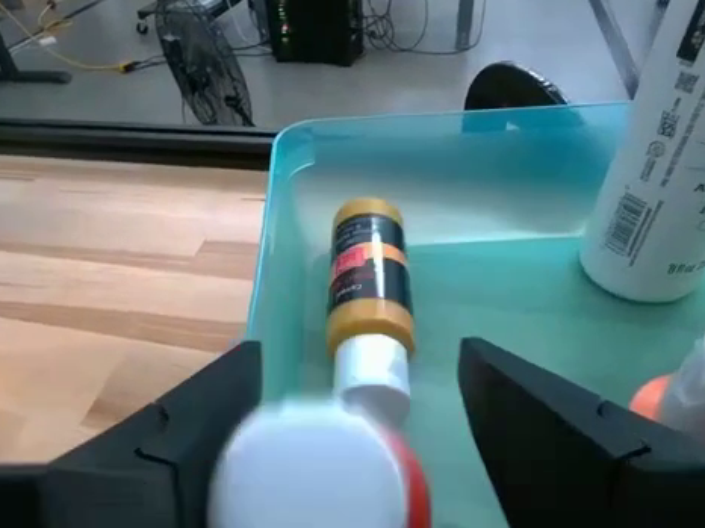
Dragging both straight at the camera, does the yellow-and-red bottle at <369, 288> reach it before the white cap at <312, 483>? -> no
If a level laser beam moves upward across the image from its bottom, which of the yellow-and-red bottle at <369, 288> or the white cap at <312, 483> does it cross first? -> the white cap
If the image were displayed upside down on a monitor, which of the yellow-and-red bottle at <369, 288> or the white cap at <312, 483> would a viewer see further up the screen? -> the white cap
